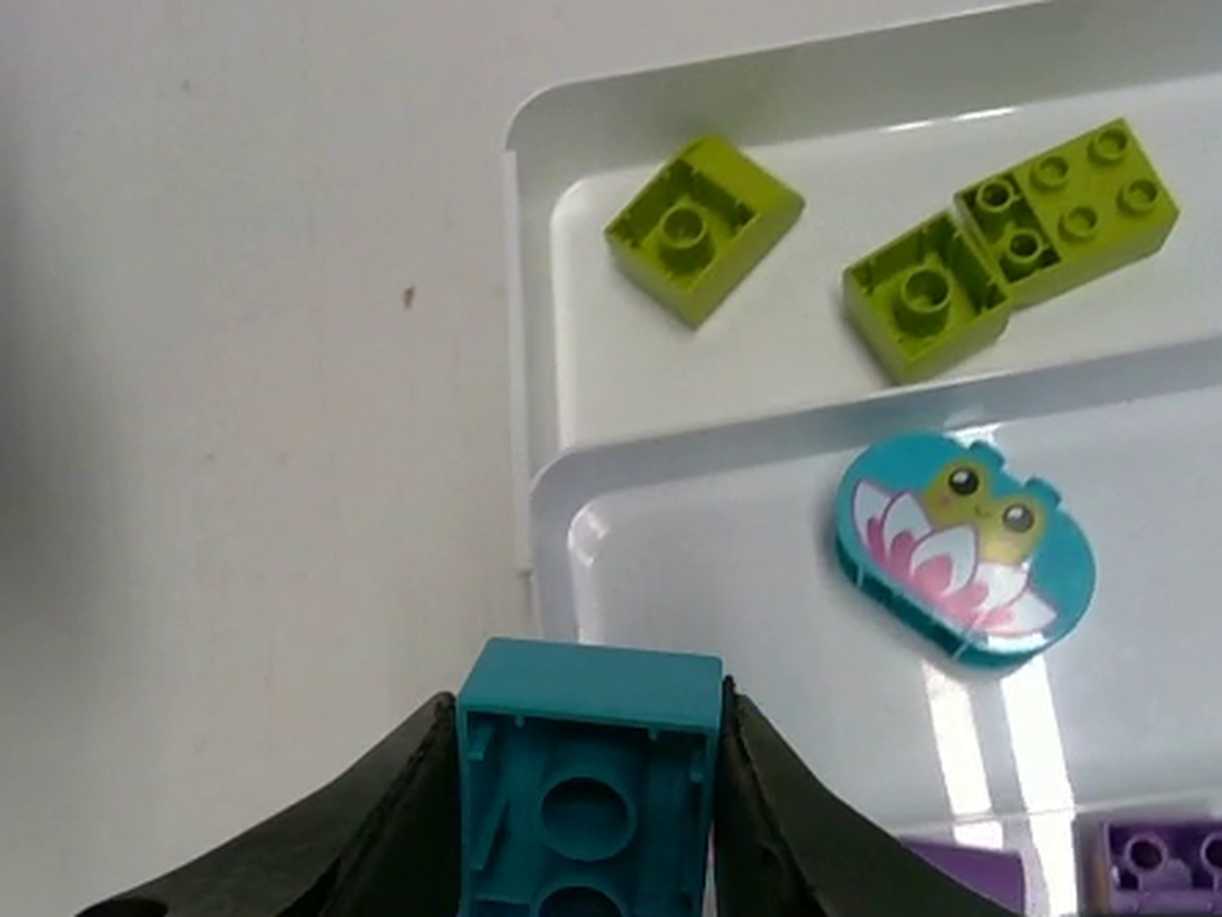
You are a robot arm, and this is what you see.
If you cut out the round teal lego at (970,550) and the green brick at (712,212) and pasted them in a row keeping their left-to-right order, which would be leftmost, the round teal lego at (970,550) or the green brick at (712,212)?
the green brick

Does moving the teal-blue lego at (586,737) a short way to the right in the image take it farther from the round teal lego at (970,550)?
no

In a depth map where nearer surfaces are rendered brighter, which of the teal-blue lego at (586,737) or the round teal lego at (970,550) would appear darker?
the round teal lego

